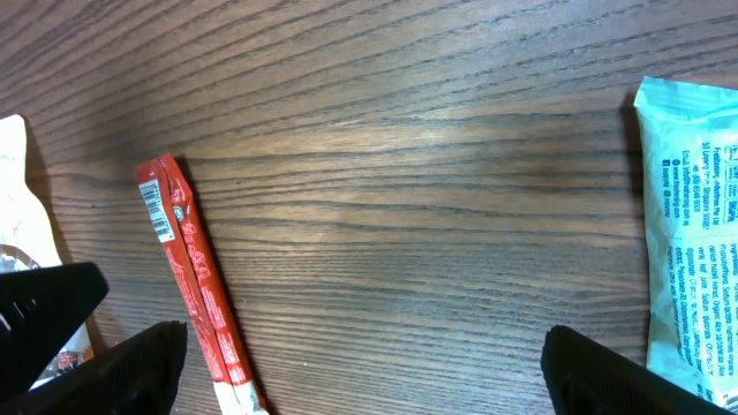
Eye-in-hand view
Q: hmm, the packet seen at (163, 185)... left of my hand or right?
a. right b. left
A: b.
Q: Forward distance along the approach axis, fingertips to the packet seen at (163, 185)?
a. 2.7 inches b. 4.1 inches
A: b.
